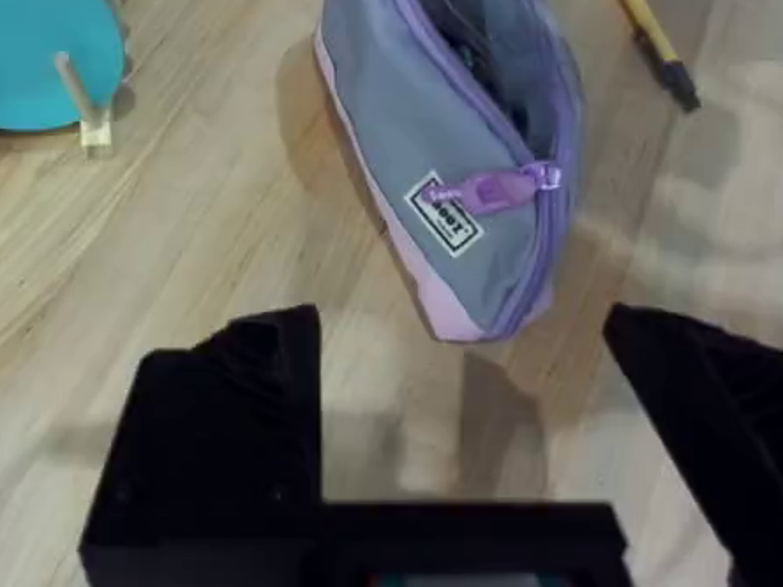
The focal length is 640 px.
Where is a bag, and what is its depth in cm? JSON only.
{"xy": [441, 50], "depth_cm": 28.3}
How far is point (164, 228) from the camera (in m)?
0.351
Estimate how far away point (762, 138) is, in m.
0.406
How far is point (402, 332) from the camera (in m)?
0.343
